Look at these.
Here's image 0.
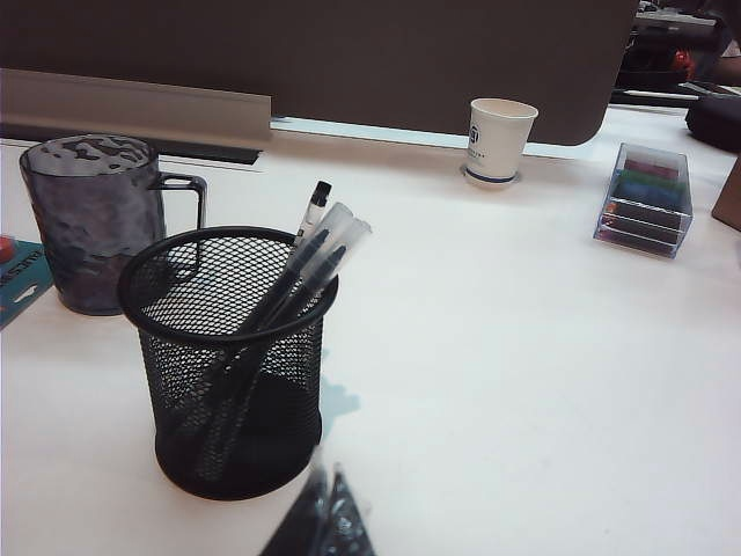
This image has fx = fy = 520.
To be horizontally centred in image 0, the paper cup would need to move left.
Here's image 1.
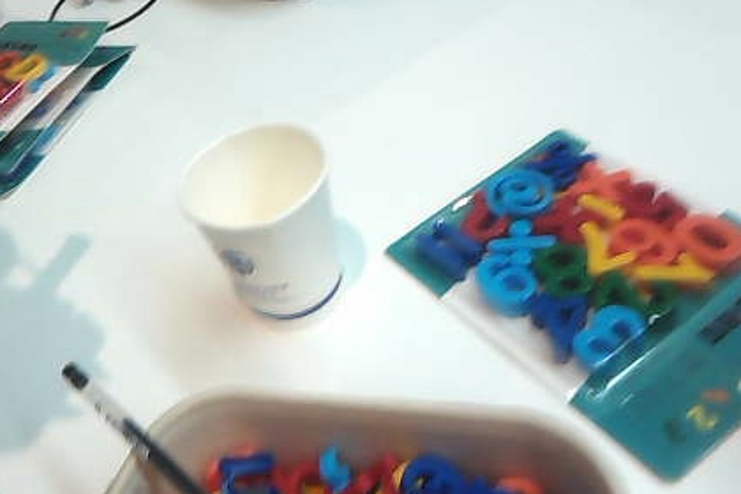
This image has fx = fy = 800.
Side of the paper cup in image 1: left.
